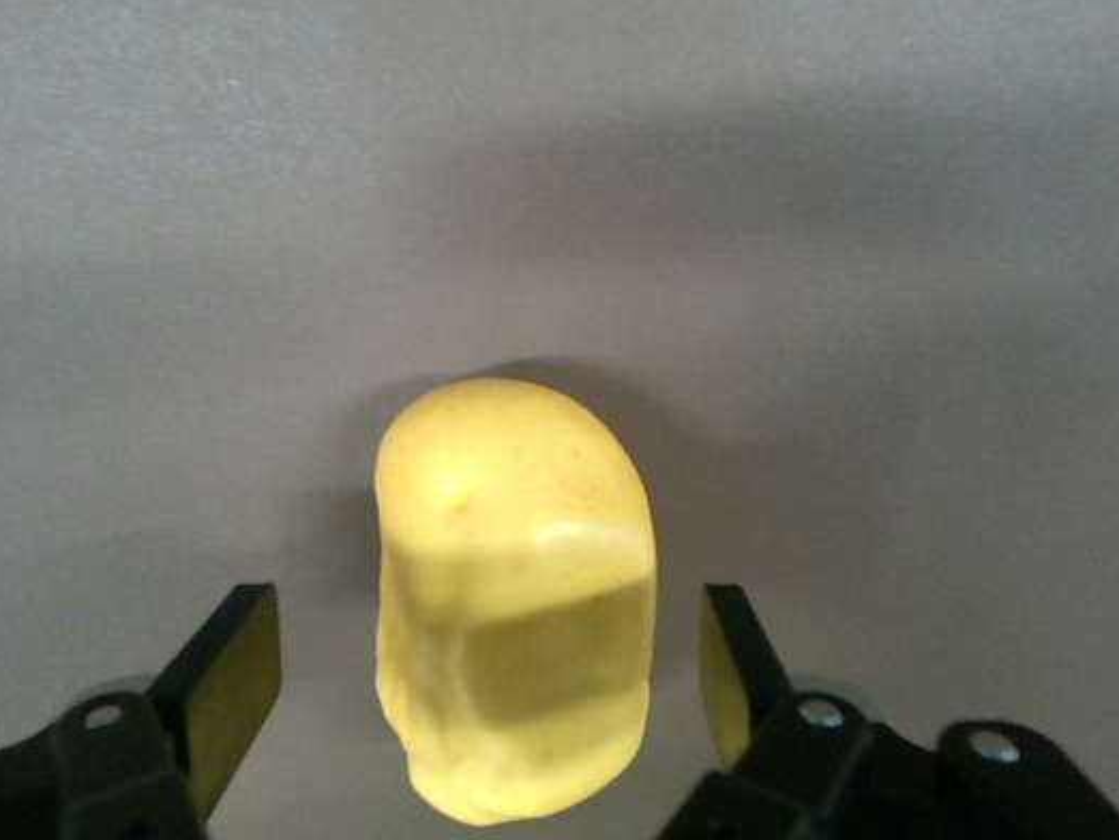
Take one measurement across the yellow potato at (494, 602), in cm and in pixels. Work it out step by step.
Real span ≈ 5.5 cm
Edge pixels: (378, 602), (654, 602)
Span in pixels = 654 - 378 = 276 px
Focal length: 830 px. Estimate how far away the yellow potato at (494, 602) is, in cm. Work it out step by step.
Depth = focal length * real span / span in pixels = 830 * 5.5 / 276 = 16.5 cm
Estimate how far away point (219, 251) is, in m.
0.179
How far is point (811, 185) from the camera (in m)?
0.179
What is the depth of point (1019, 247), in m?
0.183
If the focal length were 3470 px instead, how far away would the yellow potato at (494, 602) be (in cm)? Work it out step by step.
Depth = focal length * real span / span in pixels = 3470 * 5.5 / 276 = 69.1 cm
